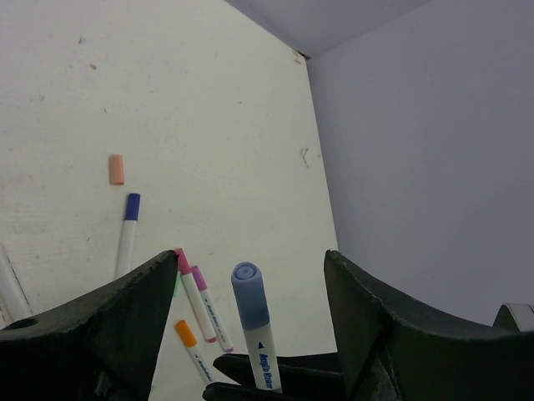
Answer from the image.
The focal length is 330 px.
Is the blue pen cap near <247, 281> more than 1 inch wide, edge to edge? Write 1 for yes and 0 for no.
0
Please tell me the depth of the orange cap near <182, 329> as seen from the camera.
Depth: 14.5 inches.
